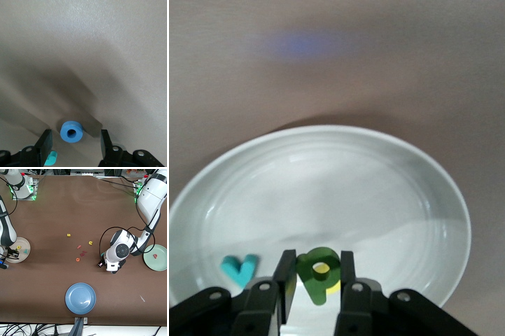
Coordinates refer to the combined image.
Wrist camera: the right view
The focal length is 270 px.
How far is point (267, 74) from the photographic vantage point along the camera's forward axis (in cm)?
14.7

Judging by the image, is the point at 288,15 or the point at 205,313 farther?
the point at 288,15

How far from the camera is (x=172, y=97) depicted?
14.6 centimetres

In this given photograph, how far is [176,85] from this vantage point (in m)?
0.144

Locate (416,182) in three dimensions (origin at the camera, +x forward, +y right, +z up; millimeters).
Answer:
(170, 50, -9)

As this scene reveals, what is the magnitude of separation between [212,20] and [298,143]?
75mm

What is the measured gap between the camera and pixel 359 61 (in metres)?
0.148

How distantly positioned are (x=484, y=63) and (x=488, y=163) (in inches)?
2.63

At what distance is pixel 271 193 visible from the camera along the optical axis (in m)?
0.170

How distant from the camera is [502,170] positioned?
0.614 feet

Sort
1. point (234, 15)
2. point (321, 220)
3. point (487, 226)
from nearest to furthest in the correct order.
point (234, 15) → point (321, 220) → point (487, 226)

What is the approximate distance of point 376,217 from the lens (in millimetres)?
187

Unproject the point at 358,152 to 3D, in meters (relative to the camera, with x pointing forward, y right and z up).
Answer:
(0.159, 0.012, 0.009)

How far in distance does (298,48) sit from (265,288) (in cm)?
11.9

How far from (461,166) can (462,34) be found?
0.267 feet

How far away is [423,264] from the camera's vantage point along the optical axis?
203 mm

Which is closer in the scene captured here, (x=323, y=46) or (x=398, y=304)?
(x=398, y=304)
